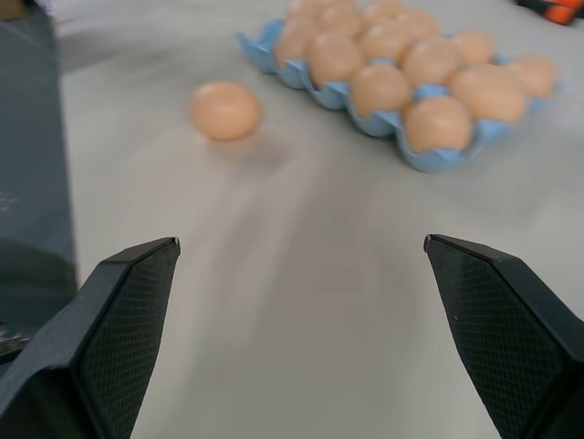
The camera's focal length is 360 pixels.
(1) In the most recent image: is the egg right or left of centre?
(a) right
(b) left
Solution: a
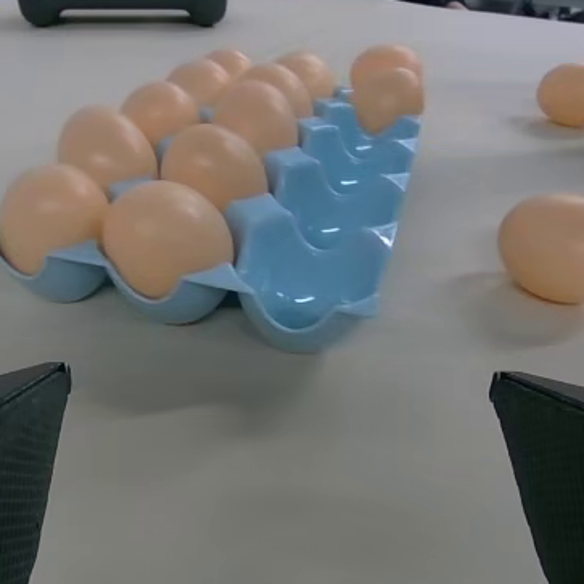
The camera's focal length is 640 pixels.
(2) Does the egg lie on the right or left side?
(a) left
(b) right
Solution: a
